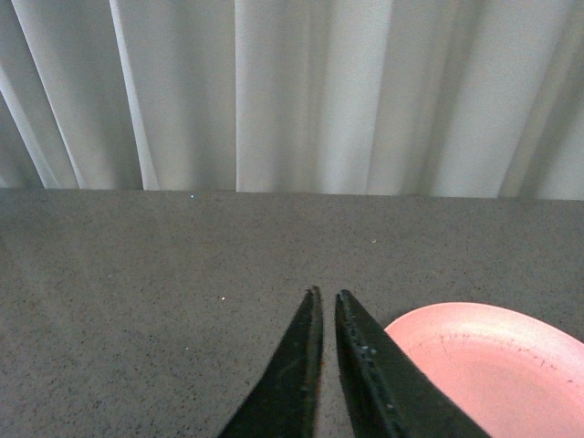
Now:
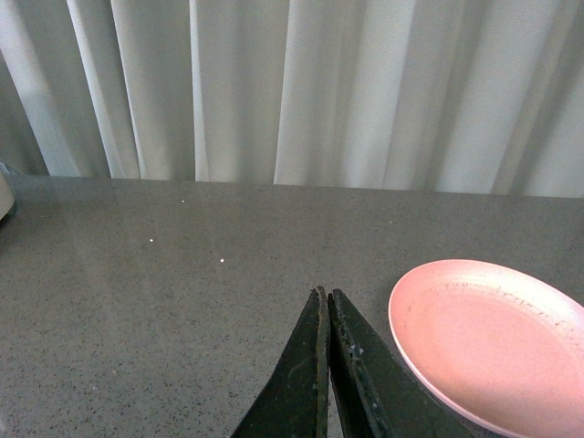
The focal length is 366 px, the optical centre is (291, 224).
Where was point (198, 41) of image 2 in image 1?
[120, 18]
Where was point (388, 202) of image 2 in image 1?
[372, 212]
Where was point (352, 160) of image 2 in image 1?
[329, 161]
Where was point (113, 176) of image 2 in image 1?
[46, 186]
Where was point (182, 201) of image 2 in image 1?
[123, 217]
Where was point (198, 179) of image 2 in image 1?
[146, 187]
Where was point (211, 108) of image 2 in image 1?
[149, 103]
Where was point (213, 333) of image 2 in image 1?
[121, 424]
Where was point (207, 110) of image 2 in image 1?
[145, 106]
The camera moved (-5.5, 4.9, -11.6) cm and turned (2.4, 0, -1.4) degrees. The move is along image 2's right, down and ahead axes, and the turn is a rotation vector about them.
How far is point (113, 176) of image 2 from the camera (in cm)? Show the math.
In image 1: (46, 186)
Lens distortion: small
With the camera's turn undone = (46, 186) rotated by (-2.4, 0, 1.4) degrees = (48, 195)
Disparity in x = 48 − 113 = -65 px
Pixels from centre = 48 − 291 = -243 px
Depth = (focal length × move right − pixels from centre × move ahead) / disparity = (366 × (-5.5) − (-243) × (-11.6)) / (-65) = (-2013 − 2818.8) / (-65) = -4831.8 / (-65) = 74.3 cm
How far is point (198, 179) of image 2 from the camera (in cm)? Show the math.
In image 1: (146, 187)
Lens distortion: small
With the camera's turn undone = (146, 187) rotated by (-2.4, 0, 1.4) degrees = (147, 199)
Disparity in x = 147 − 198 = -51 px
Pixels from centre = 147 − 291 = -144 px
Depth = (focal length × move right − pixels from centre × move ahead) / disparity = (366 × (-5.5) − (-144) × (-11.6)) / (-51) = (-2013 − 1670.4) / (-51) = -3683.4 / (-51) = 72.2 cm
